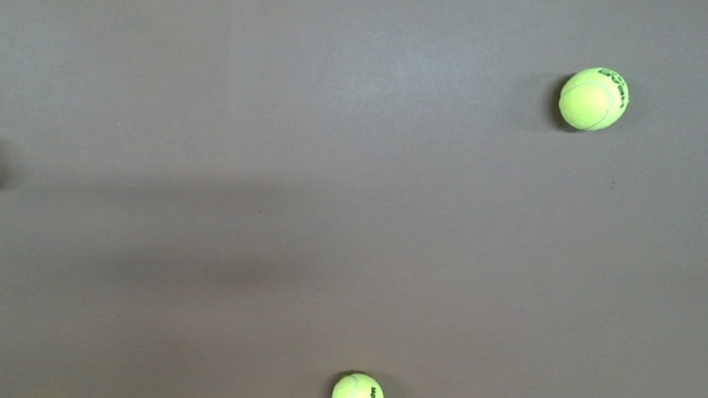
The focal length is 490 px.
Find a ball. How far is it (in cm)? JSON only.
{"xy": [596, 95], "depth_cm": 50.9}
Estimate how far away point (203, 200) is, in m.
0.604
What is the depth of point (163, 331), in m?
0.647
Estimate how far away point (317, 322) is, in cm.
63.8
